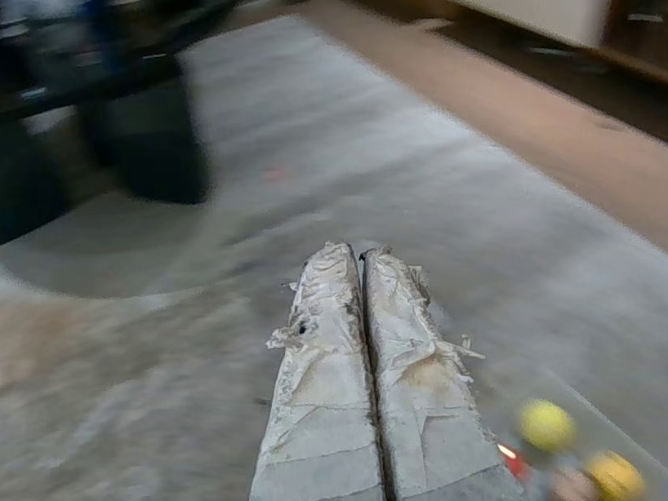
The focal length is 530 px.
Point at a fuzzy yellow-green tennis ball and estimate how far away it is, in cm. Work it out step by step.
Location: (549, 427)
Endpoints: (522, 410), (570, 442)
Apparent size = √((570 − 522)² + (442 − 410)²) = 58 px
True size ≈ 7.6 cm
Depth = focal length × true size ÷ apparent size = 530 × 7.6 ÷ 58 = 69.4 cm
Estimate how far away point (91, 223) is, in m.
1.299
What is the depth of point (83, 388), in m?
0.941
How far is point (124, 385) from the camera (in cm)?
93.5
